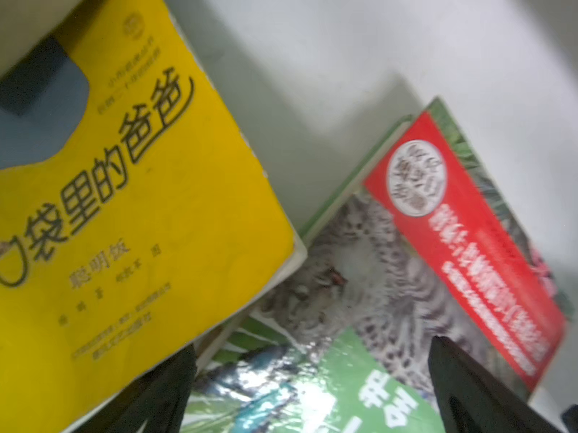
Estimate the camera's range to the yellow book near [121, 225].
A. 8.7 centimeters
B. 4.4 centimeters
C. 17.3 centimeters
A
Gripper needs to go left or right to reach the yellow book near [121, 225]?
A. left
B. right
A
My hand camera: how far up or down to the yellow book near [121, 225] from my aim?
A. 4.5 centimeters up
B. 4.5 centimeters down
A
